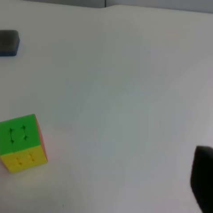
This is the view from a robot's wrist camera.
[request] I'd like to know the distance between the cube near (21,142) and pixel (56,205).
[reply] About 9.6 cm.
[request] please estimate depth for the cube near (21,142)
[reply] About 34.7 cm.
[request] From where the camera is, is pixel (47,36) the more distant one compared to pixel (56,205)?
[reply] Yes.
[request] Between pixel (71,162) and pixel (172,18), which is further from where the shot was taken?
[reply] Pixel (172,18).
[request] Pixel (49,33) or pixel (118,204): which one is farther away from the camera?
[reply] Pixel (49,33).
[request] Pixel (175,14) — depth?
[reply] About 62.0 cm.
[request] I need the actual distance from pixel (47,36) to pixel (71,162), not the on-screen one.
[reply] About 29.9 cm.
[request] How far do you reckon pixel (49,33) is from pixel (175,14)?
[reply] About 28.0 cm.
